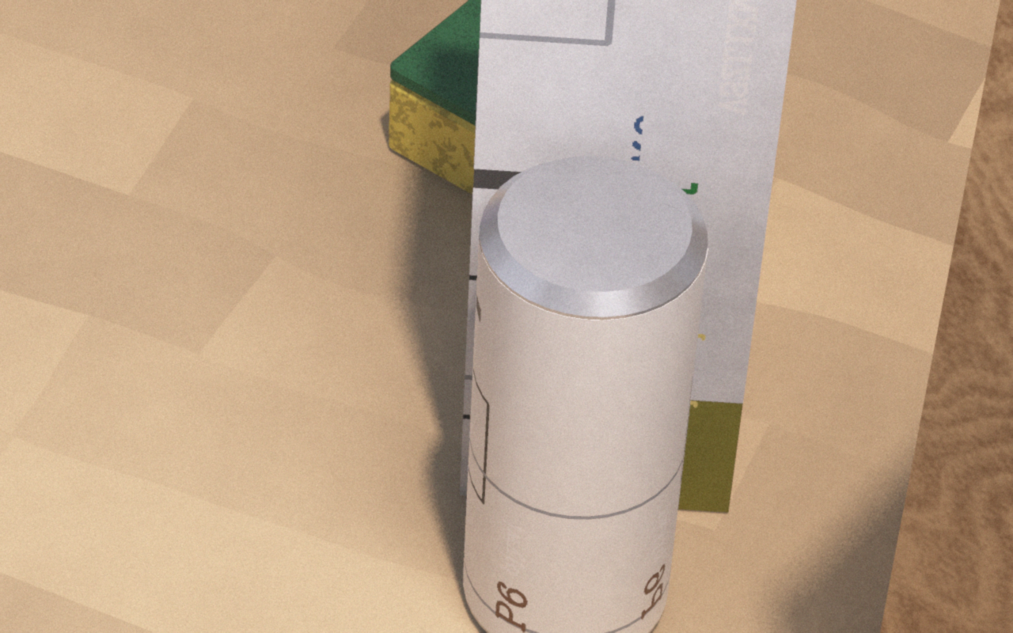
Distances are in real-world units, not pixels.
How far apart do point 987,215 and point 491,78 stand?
0.581ft

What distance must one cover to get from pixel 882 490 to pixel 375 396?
0.14 meters

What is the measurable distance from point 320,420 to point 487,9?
177 millimetres

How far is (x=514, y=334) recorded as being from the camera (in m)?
0.77

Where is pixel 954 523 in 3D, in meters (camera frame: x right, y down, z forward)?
(0.093, 0.043, 0.695)

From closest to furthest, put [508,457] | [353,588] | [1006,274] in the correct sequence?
[1006,274] → [508,457] → [353,588]

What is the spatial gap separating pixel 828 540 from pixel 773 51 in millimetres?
166

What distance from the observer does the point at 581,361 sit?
76.5 cm

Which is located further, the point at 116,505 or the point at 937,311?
the point at 937,311

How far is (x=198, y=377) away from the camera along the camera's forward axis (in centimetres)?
91.4

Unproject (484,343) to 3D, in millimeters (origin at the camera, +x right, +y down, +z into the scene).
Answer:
(-5, 6, 784)

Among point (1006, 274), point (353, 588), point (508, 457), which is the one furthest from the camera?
point (353, 588)

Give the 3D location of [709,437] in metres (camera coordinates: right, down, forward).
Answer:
(0.053, 0.031, 0.866)

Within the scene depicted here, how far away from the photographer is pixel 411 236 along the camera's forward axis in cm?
95.6

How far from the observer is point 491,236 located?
768mm

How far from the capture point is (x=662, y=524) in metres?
0.82

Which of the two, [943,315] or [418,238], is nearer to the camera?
[943,315]

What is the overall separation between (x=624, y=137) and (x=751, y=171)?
0.105ft

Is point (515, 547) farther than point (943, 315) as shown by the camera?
Yes

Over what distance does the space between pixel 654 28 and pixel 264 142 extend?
0.24 meters

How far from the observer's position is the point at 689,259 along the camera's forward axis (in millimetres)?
765

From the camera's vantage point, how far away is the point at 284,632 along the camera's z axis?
0.85 m

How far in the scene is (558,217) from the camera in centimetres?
77.1
